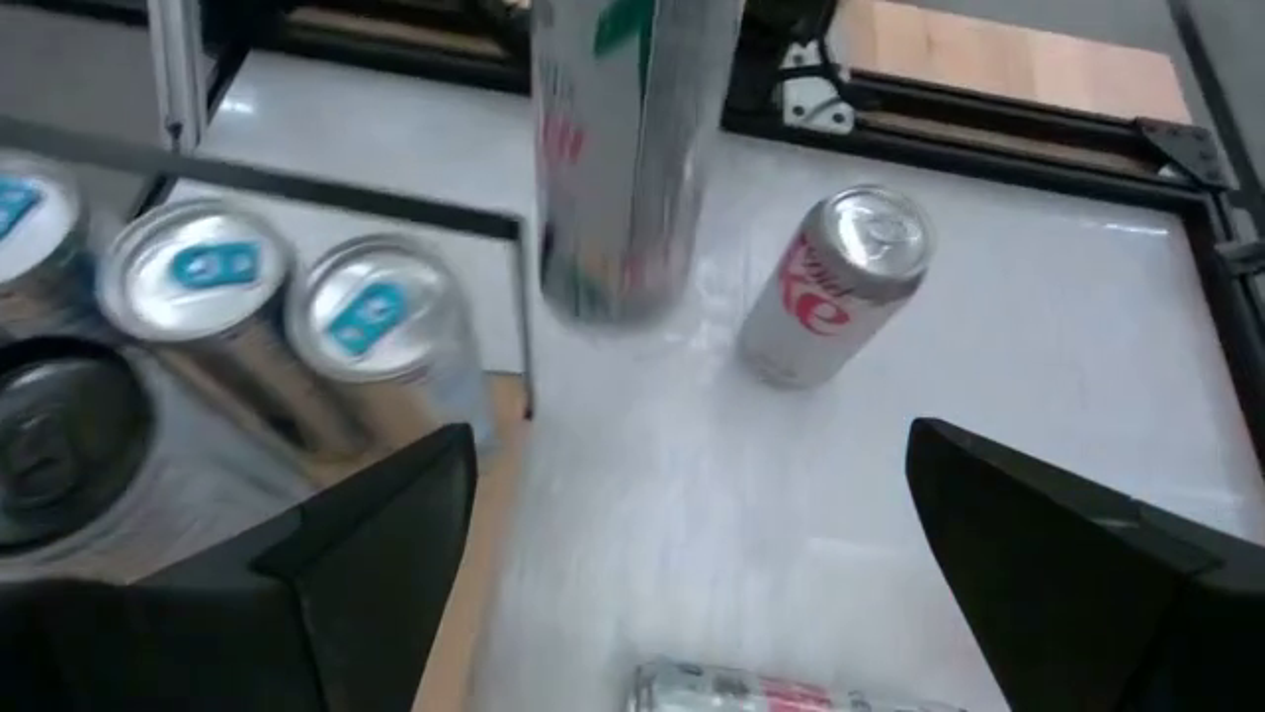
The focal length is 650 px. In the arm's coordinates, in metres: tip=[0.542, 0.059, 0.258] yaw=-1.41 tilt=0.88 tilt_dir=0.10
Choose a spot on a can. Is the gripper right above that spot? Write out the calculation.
Can: at (844, 279)
Going straight down, the gripper lands at: (613, 637)
Gap right in the image: about 0.097 m
Gap up in the image: about 0.139 m
Image right, in the arm's axes = (cos(yaw), sin(yaw)) = (cos(-1.41), sin(-1.41)) = (0.160, -0.987)
Image up, in the arm's axes = (-sin(yaw), cos(yaw)) = (0.987, 0.160)
Move = gap right * image right + gap up * image up = 0.097 * (0.160, -0.987) + 0.139 * (0.987, 0.160) = (0.153, -0.073) m
New position = tip + move = (0.542, 0.059) + (0.153, -0.073) = (0.695, -0.014) m
Length of the move = sqrt(0.153^2 + (-0.073)^2) = 0.170 m
Lined up (within 0.02 m)? 0.170 >= 0.02, so no
